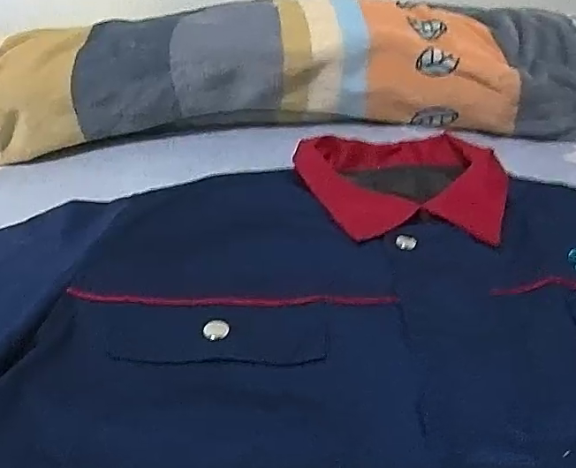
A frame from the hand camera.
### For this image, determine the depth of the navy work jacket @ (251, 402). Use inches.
9.7in

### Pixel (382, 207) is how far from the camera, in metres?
0.397m

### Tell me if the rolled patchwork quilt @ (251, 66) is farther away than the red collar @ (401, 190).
yes

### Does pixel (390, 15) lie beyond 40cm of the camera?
yes

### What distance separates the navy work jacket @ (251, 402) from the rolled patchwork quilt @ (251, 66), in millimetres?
387mm

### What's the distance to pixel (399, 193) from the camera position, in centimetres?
41.6cm

